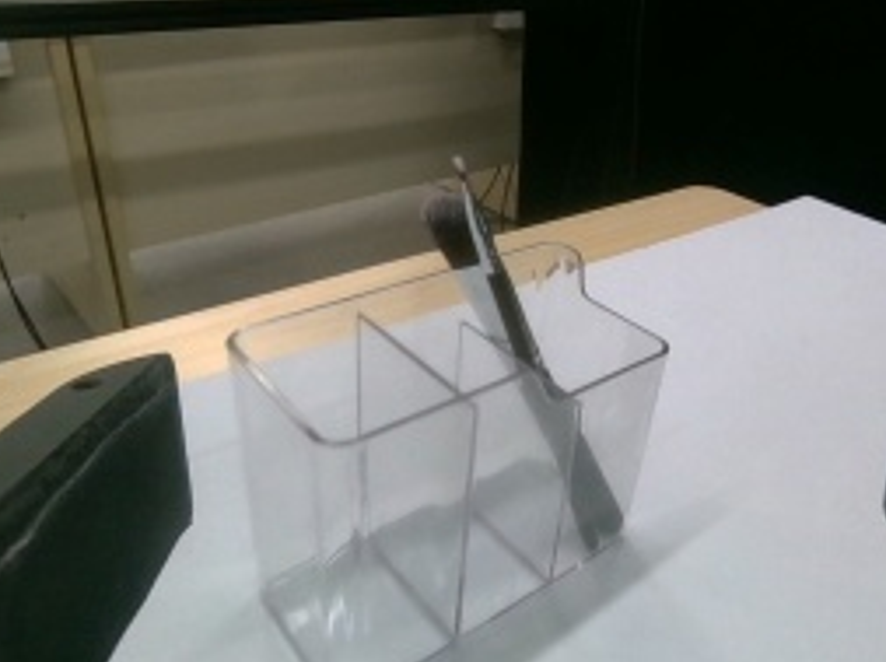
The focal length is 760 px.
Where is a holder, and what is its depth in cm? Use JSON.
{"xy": [443, 464], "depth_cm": 19.8}
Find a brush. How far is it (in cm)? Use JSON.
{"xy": [453, 211], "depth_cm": 23.2}
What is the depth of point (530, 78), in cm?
135.1
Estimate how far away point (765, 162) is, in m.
1.235
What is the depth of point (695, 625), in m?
0.256
